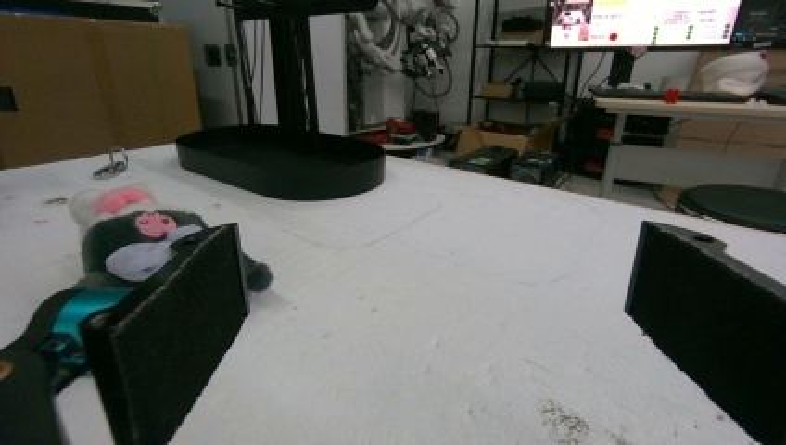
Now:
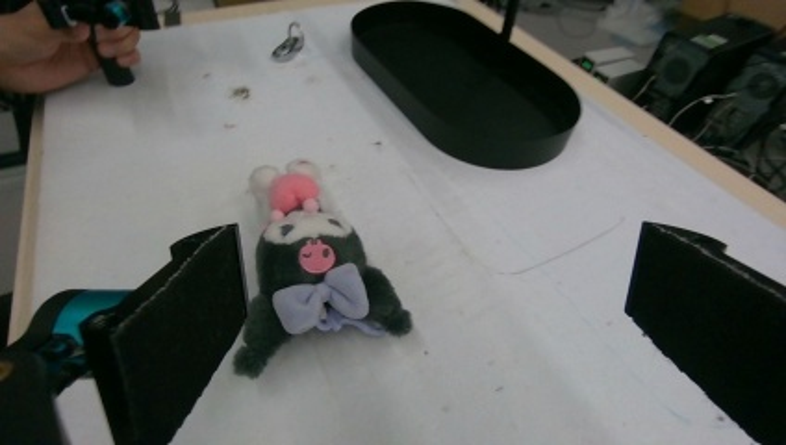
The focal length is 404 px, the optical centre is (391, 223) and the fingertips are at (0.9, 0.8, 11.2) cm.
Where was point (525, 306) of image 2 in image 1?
[380, 260]
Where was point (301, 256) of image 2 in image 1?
[137, 224]
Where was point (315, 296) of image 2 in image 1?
[158, 247]
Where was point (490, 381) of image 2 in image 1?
[364, 307]
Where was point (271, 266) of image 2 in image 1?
[102, 239]
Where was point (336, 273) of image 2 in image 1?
[179, 230]
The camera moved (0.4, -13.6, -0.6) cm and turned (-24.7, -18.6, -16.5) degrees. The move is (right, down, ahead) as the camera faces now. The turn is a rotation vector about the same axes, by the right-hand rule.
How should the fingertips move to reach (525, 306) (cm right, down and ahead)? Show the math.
Match in image 1: (380, 260)
Lens distortion: small
With the camera's turn undone = (380, 260) rotated by (24.7, 18.6, 16.5) degrees = (534, 94)
Shift in y = 94 − 306 = -212 px
Pixels from centre = 94 − 223 = -129 px
Depth = (focal length × move down − pixels from centre × move ahead) / shift = (404 × (-13.6) − (-129) × (-0.6)) / (-212) = (-5494.4 − 77.4) / (-212) = -5571.8 / (-212) = 26.3 cm
Right of the camera = (x − centre x) × depth / focal length = (525 − 391) × 26.3 / 404 = 8.7 cm
Down from the camera = (y − centre y) × depth / focal length = (306 − 223) × 26.3 / 404 = 5.4 cm
From the fingertips = (right, down, depth) − fingertips = (8.7, 5.4, 26.3) − (0.9, 0.8, 11.2) = (7.8, 4.6, 15.1) cm
Between the fingers? no
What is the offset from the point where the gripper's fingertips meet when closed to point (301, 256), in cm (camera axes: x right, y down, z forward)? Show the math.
Match in image 1: (137, 224)
Lens distortion: small
With the camera's turn undone = (137, 224) rotated by (24.7, 18.6, 16.5) degrees = (309, -4)
Shift in y = -4 − 256 = -260 px
Pixels from centre = -4 − 223 = -227 px
Depth = (focal length × move down − pixels from centre × move ahead) / shift = (404 × (-13.6) − (-227) × (-0.6)) / (-260) = (-5494.4 − 136.2) / (-260) = -5630.6 / (-260) = 21.7 cm
Right of the camera = (x − centre x) × depth / focal length = (301 − 391) × 21.7 / 404 = -4.8 cm
Down from the camera = (y − centre y) × depth / focal length = (256 − 223) × 21.7 / 404 = 1.8 cm
From the fingertips = (right, down, depth) − fingertips = (-4.8, 1.8, 21.7) − (0.9, 0.8, 11.2) = (-5.7, 1.0, 10.5) cm
Between the fingers? no
